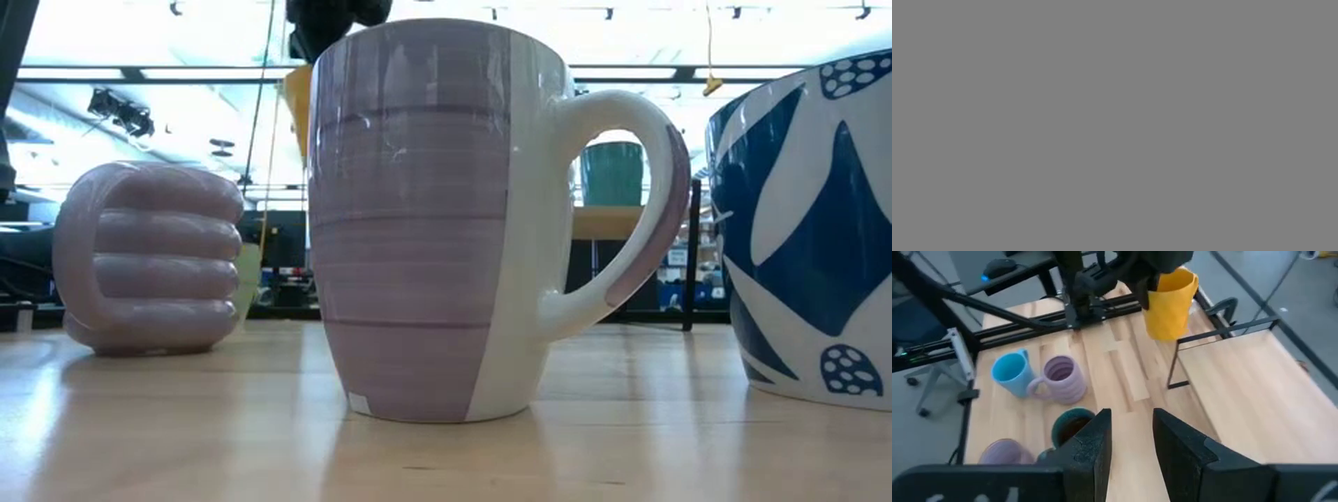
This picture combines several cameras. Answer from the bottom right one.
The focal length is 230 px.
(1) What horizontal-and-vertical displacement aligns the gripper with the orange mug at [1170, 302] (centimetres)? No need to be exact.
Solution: right by 8, up by 4
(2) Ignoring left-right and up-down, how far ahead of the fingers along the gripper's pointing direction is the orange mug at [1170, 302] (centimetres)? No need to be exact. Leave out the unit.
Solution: 26
